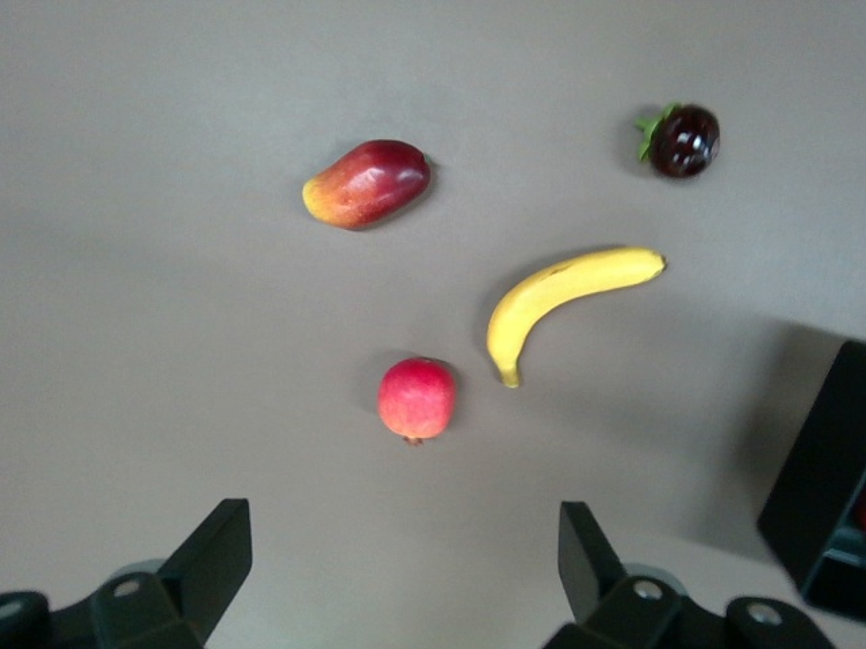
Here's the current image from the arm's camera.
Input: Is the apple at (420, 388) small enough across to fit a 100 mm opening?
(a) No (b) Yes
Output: b
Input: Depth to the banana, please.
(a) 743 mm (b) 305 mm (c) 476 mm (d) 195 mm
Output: c
